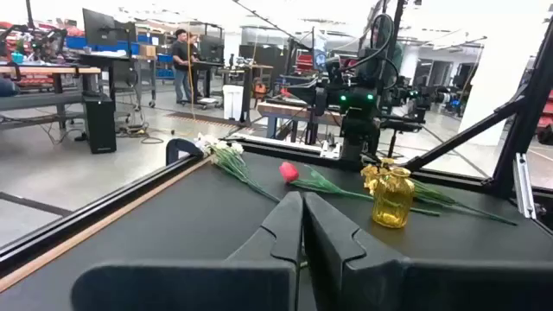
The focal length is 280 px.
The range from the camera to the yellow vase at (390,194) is 1.5 feet.
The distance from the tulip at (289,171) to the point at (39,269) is 1.4 feet.
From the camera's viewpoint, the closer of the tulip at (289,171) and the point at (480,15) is the tulip at (289,171).
